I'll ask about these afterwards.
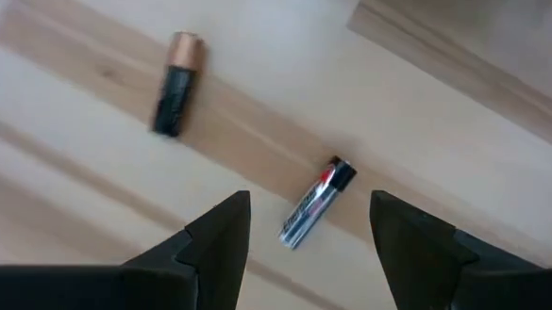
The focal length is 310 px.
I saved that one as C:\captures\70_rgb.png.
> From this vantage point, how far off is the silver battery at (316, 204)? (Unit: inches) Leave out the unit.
5.6
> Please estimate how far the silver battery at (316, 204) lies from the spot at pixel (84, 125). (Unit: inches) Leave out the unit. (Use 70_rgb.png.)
4.8
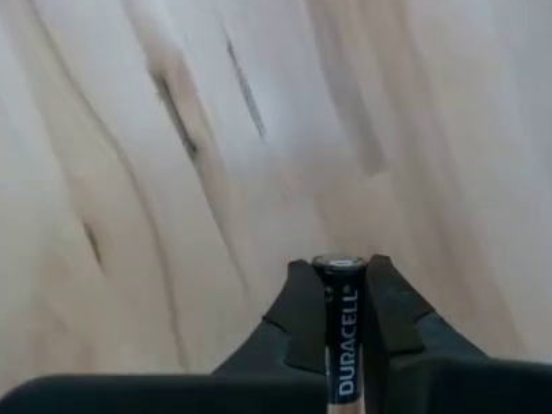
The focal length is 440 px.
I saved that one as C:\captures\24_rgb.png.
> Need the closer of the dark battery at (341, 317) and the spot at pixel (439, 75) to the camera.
dark battery at (341, 317)
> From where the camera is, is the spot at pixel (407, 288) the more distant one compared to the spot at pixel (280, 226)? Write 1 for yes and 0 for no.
0
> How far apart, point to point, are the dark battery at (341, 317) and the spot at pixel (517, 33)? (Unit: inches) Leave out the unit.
4.0
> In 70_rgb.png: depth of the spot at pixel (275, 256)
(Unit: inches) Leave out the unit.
6.3
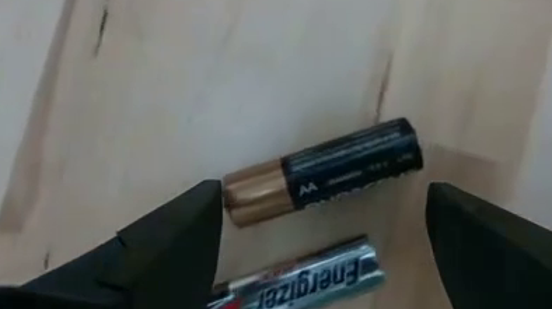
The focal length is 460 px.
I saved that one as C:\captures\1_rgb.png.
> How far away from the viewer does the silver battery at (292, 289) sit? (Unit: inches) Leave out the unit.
4.6
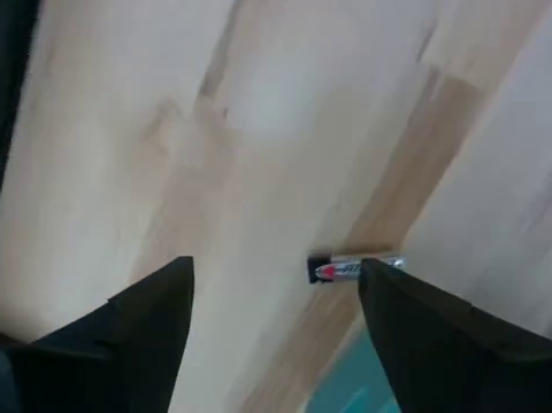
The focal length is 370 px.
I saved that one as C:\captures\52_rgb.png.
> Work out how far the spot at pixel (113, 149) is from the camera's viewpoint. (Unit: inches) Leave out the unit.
8.1
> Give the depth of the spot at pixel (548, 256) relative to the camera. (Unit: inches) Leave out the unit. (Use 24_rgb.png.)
5.1
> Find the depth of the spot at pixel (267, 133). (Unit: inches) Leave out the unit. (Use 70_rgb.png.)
6.1
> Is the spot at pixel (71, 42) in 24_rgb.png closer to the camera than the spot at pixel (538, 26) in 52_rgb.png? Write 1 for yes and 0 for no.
1
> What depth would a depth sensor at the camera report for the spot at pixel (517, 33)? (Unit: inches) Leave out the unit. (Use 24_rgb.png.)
5.0
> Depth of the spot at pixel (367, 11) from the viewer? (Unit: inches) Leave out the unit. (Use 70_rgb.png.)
5.8
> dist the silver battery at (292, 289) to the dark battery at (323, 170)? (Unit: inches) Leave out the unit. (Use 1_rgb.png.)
1.2
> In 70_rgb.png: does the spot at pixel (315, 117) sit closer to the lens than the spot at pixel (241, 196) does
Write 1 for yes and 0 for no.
0
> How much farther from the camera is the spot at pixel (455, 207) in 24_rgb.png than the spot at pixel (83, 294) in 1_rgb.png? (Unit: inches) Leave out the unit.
2.8
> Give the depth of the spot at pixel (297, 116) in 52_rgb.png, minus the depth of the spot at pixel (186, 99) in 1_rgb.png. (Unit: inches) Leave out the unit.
2.7
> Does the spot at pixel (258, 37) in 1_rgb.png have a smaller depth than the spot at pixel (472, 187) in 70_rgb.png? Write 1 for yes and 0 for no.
1
